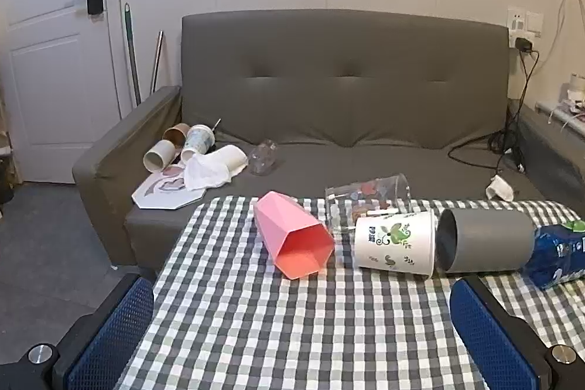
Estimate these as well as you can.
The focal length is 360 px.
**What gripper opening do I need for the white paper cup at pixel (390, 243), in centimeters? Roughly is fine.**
about 8 cm

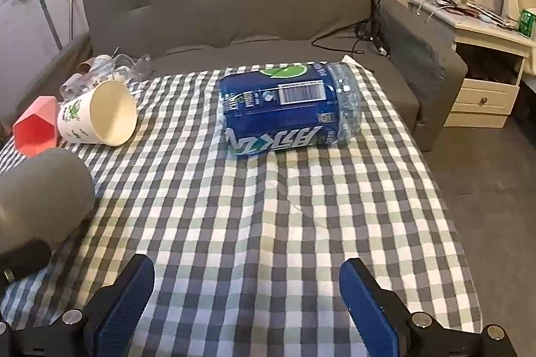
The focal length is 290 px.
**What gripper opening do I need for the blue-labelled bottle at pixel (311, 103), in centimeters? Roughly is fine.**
about 7 cm

